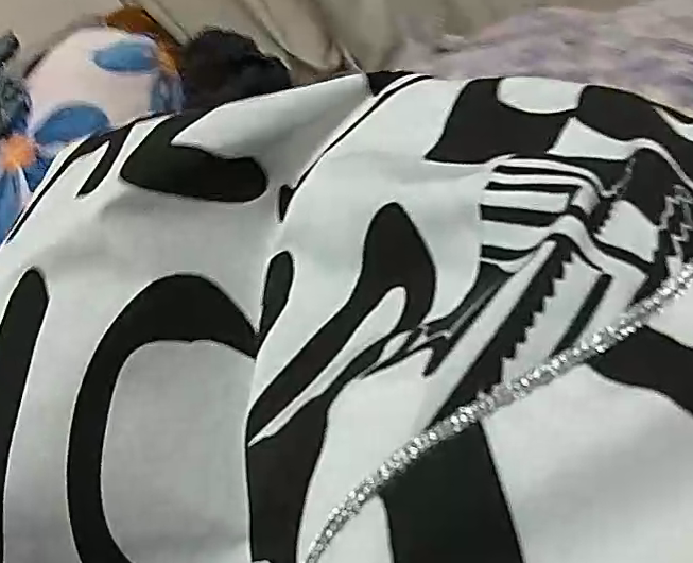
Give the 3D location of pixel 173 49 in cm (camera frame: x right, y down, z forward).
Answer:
(-36.7, -52.1, 132.7)

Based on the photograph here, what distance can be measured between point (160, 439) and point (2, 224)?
685 mm

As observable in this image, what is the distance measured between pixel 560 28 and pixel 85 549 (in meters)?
1.13

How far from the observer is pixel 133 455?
154 millimetres

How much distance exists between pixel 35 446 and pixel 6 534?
2.5cm

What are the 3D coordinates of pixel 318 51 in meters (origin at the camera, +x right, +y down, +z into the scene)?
(-0.061, -0.513, 1.377)

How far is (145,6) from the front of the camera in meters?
1.44

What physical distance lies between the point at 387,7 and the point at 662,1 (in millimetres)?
582

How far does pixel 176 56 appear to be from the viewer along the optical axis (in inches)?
48.35

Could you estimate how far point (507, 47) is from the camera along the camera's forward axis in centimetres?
107.5

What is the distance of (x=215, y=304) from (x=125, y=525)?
2.43 inches

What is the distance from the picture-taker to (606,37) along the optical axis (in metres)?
0.90

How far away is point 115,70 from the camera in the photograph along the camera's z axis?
84.3 cm

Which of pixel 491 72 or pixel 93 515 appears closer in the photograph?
pixel 93 515

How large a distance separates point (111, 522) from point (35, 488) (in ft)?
0.08

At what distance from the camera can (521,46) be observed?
3.423 ft

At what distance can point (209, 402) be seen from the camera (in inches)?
6.34

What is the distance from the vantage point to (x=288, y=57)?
4.551 feet

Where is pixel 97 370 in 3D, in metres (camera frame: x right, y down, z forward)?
(-0.066, 0.021, 0.163)
